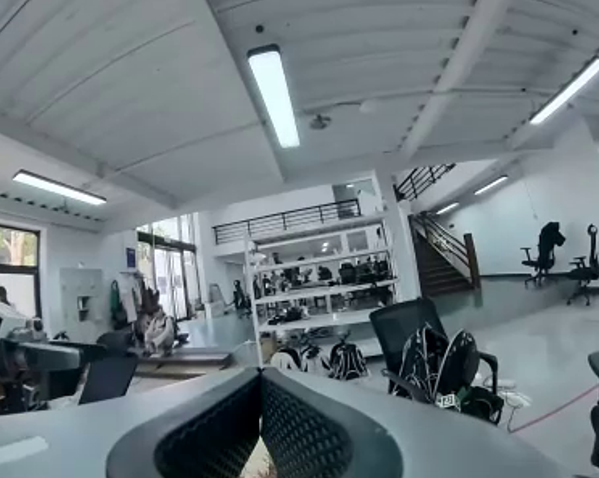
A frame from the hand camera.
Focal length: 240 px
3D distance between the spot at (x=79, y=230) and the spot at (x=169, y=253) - 199.1 centimeters.
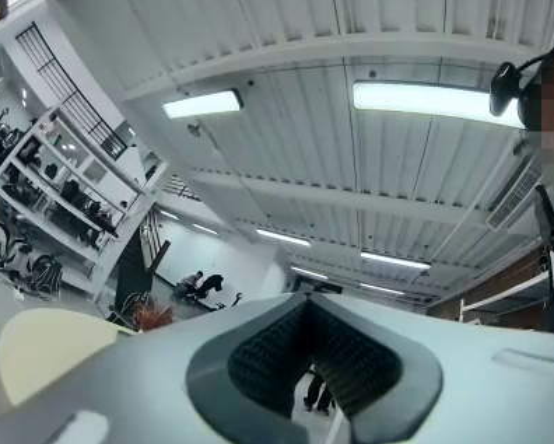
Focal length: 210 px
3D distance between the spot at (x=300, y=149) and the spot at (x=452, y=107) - 172.9 centimeters.
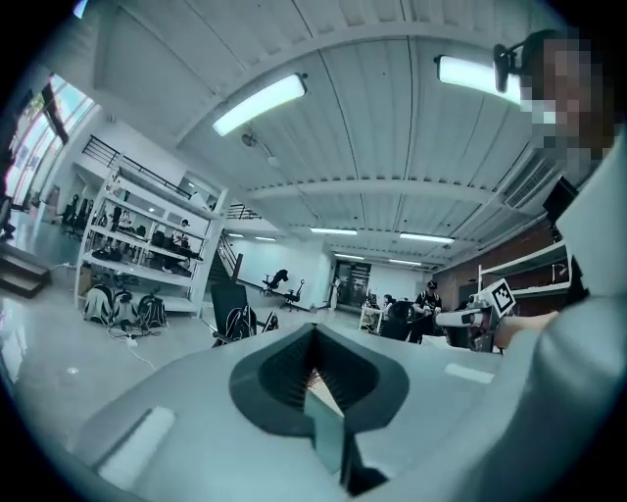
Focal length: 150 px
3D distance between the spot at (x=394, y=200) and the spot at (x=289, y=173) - 200.4 centimeters.
